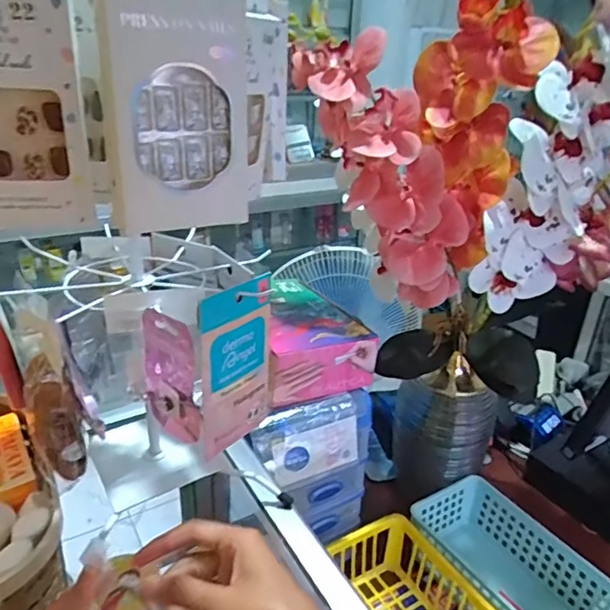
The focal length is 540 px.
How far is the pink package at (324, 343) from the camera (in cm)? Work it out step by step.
Edge pixels: (292, 279), (292, 405)
Real size ≈ 16.4 cm
Size in the image = 405 - 279 = 126 px
Distance from the camera = focal length × real size / size in the image = 540 × 16.4 / 126 = 70.3 cm
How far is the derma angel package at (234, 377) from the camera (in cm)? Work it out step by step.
Edge pixels: (268, 274), (208, 457)
Real size ≈ 15.9 cm
Size in the image = √((268 - 208)² + (457 - 274)²) = 193 px
Distance from the camera = focal length × real size / size in the image = 540 × 15.9 / 193 = 44.5 cm
